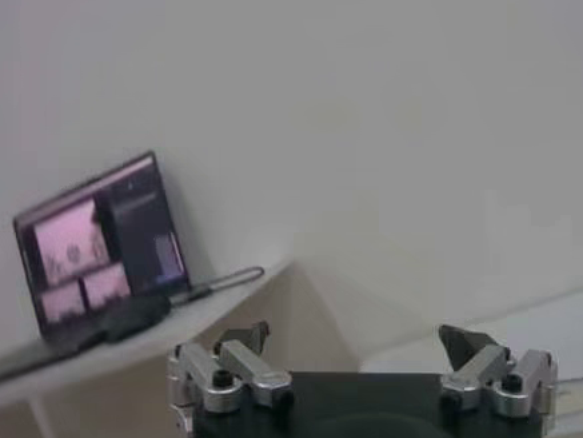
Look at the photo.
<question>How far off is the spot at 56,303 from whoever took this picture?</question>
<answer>Looks like 875 millimetres.</answer>
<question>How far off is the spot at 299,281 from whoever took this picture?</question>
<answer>Looks like 761 millimetres.</answer>
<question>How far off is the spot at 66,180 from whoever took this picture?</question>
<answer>Looks like 896 millimetres.</answer>
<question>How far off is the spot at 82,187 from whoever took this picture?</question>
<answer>Looks like 853 millimetres.</answer>
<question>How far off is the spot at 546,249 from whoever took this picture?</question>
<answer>Looks like 616 millimetres.</answer>
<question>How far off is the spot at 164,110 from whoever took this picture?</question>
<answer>Looks like 803 millimetres.</answer>
